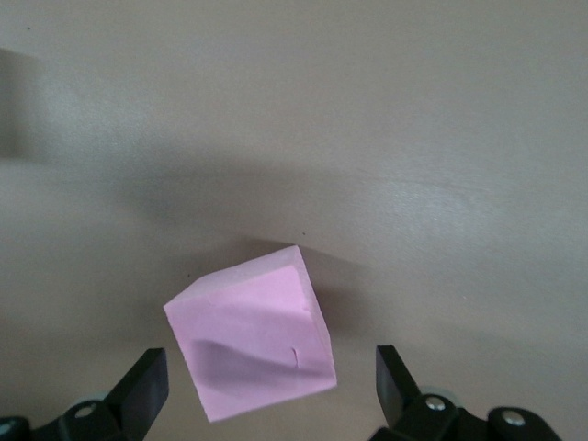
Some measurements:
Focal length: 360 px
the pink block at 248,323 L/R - Left
